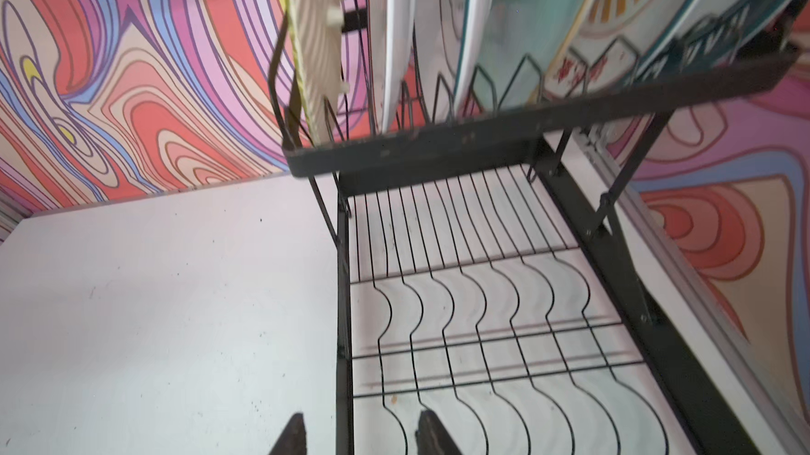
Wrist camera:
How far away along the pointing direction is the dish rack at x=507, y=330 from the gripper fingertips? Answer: 19cm.
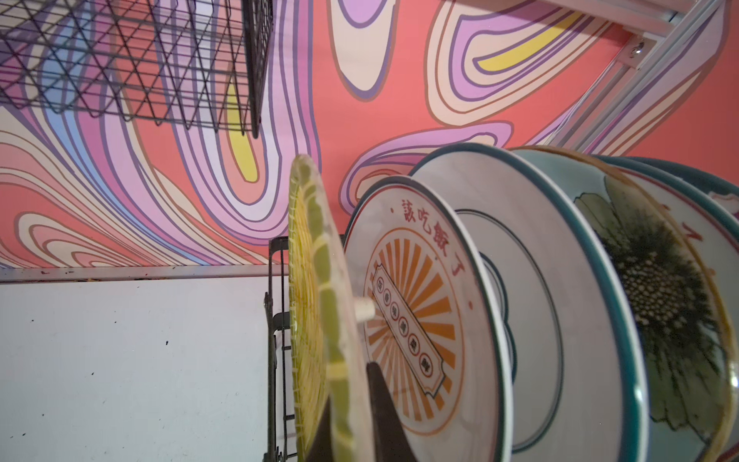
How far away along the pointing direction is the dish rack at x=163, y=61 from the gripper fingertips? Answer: 25cm.
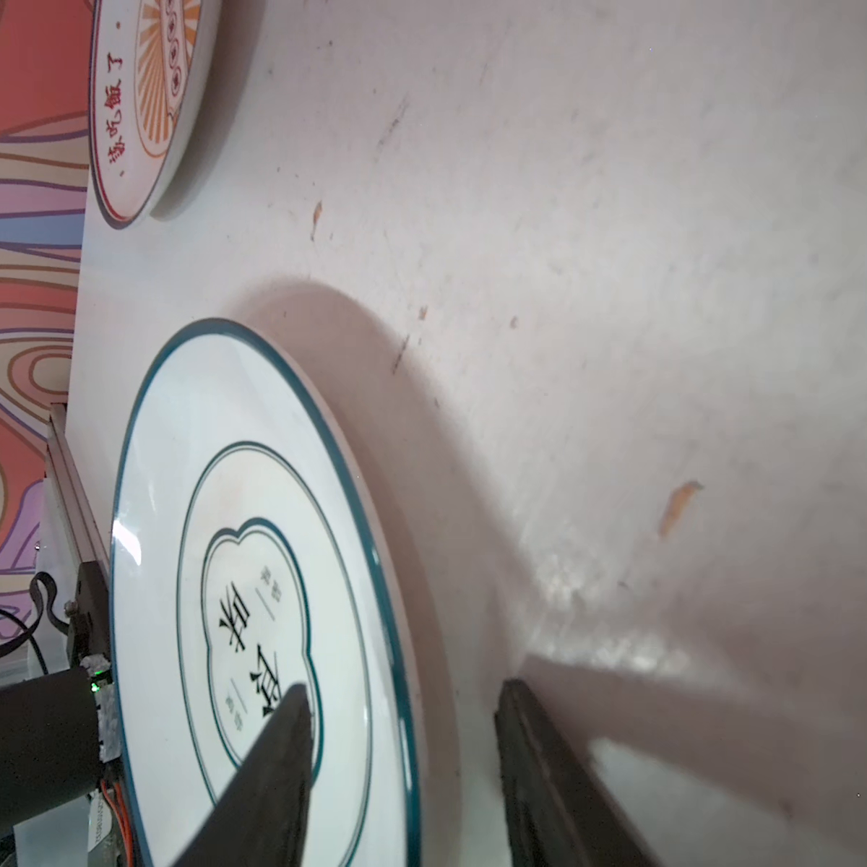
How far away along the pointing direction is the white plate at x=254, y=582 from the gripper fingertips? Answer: 7cm.
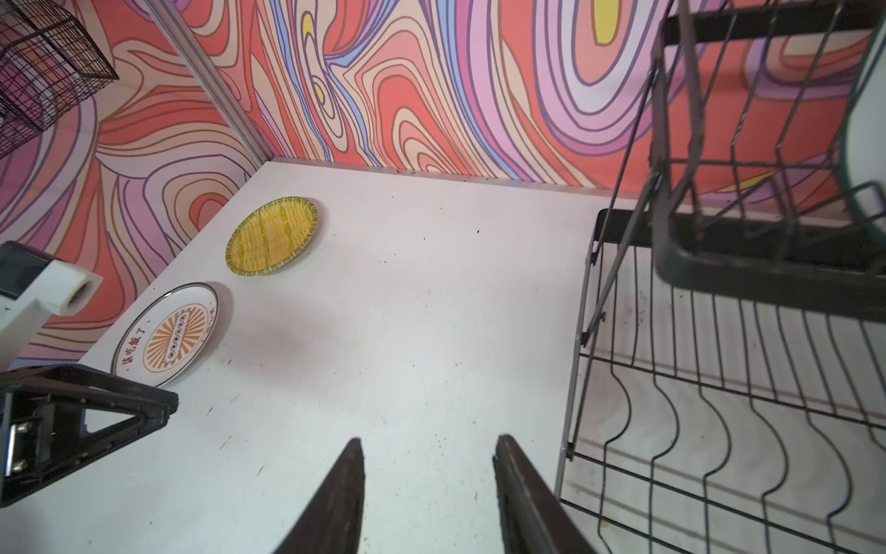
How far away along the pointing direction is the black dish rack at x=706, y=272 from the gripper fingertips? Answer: 5cm.
